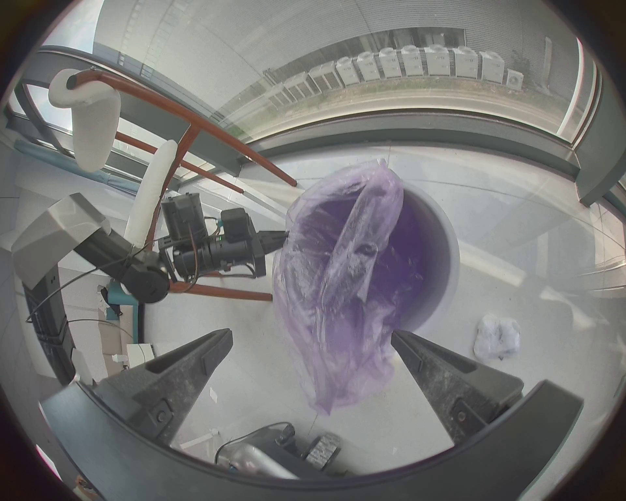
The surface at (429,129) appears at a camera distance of 13 inches.
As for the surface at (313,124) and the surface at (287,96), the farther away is the surface at (313,124).
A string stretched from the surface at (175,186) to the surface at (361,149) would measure 85 inches.
